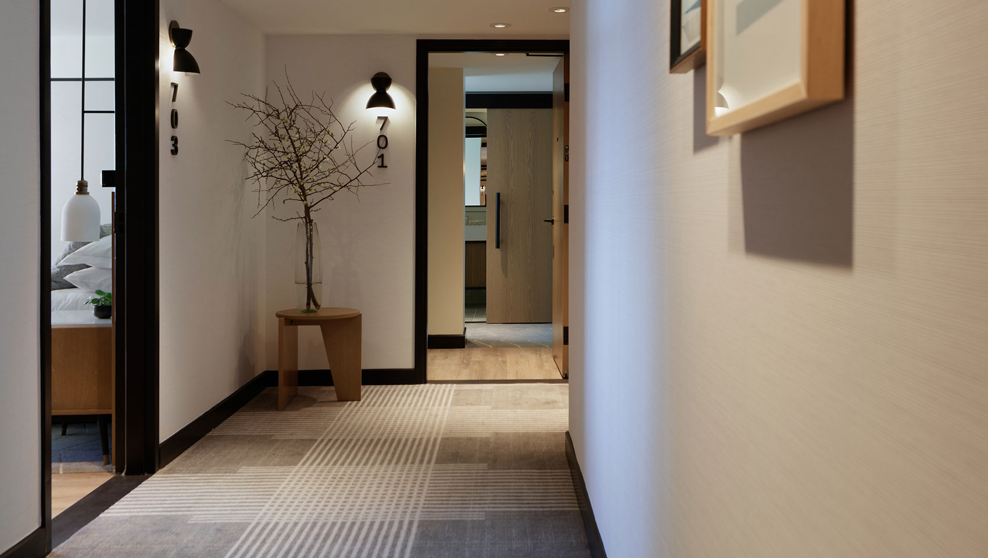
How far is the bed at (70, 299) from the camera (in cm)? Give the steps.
Opposite edges: (51, 297), (95, 295)
Physical size ≈ 22.6 cm
Apparent size = √((95 − 51)² + (297 − 295)²) = 44 px
Focal length ≈ 730 px
Depth = focal length × physical size / apparent size = 730 × 22.6 / 44 = 375.0 cm
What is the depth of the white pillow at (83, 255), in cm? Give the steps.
Opposite edges: (57, 264), (111, 264)
Physical size ≈ 26.5 cm
Apparent size = 111 − 57 = 54 px
Depth = focal length × physical size / apparent size = 730 × 26.5 / 54 = 358.2 cm
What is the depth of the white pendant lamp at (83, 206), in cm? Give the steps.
Opposite edges: (82, 179), (80, 241)
Physical size ≈ 28.3 cm
Apparent size = √((82 − 80)² + (241 − 179)²) = 62 px
Depth = focal length × physical size / apparent size = 730 × 28.3 / 62 = 333.2 cm
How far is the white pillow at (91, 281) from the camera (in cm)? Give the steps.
Opposite edges: (64, 277), (111, 277)
Physical size ≈ 23.0 cm
Apparent size = 111 − 64 = 47 px
Depth = focal length × physical size / apparent size = 730 × 23.0 / 47 = 357.2 cm
